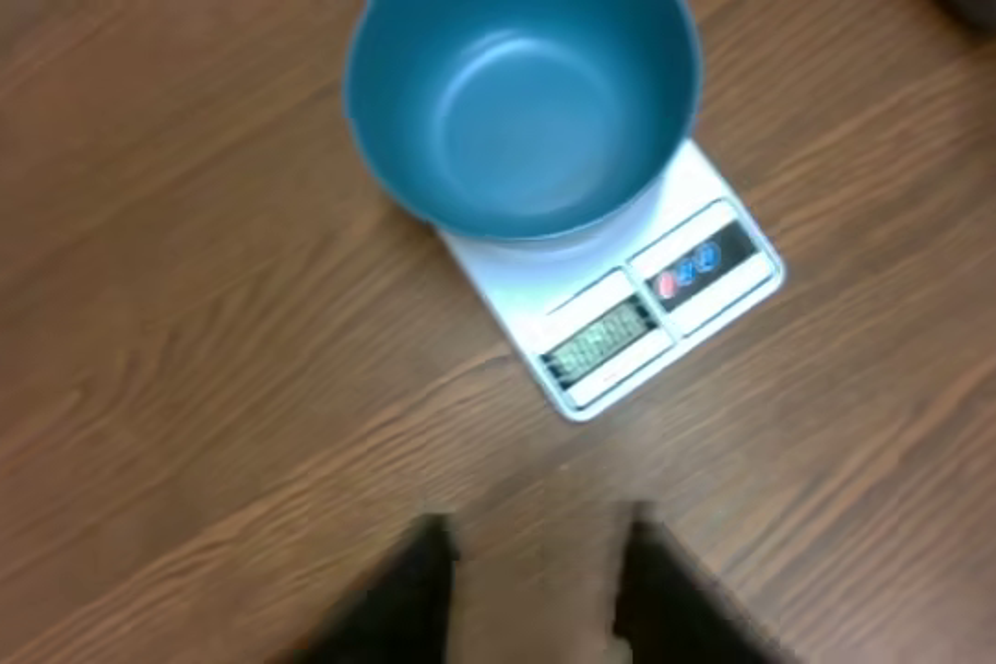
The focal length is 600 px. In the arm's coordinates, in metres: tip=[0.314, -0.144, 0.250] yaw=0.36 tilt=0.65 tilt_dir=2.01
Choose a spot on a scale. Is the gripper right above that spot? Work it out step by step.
Scale: pixel (611, 296)
Spot straight below the gripper: (567, 477)
Offset right in the picture ≈ 0.025 m
Offset up in the picture ≈ 0.103 m
Picture right, in the arm's axes = (cos(yaw), sin(yaw)) = (cos(0.36), sin(0.36)) = (0.936, 0.352)
Picture up, in the arm's axes = (-sin(yaw), cos(yaw)) = (-0.352, 0.936)
Move = offset right × picture right + offset up × picture up = 0.025 × (0.936, 0.352) + 0.103 × (-0.352, 0.936) = (-0.013, 0.105) m
Target = tip + move = (0.314, -0.144) + (-0.013, 0.105) = (0.301, -0.039) m
Length of the move = √((-0.013)² + 0.105²) = 0.106 m
Lined up (within 0.02 m)? 0.106 ≥ 0.02, so no
